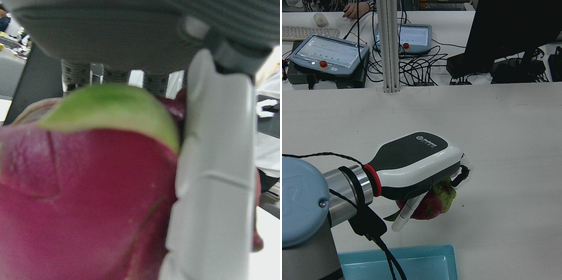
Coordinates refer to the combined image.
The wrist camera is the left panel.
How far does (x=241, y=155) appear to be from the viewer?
67 mm

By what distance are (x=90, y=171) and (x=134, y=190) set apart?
0.014 meters

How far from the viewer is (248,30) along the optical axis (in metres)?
0.067

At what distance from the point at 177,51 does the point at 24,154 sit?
0.191 feet

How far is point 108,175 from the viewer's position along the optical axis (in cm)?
8.0

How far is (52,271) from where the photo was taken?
0.083 metres

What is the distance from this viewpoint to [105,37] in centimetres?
8.1

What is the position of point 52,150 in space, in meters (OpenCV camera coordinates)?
(-0.026, 0.003, 0.080)

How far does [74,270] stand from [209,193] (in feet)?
0.161

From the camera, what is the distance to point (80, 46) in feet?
0.280

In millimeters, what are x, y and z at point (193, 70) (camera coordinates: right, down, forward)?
(15, -20, 78)

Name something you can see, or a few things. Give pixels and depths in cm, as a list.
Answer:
- fruit (52,204): 8.1 cm

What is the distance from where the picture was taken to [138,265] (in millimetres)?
84

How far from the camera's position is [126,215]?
81 mm

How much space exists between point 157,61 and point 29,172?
0.183 feet
